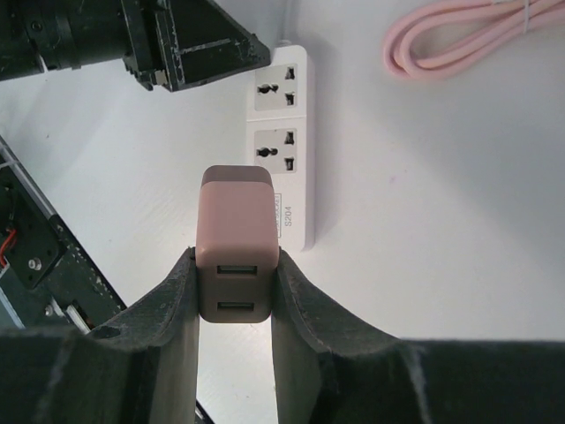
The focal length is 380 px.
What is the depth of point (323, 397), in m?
0.06
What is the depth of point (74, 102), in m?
0.41
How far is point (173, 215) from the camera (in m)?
0.36
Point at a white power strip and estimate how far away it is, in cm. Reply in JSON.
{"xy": [282, 86], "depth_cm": 30.0}
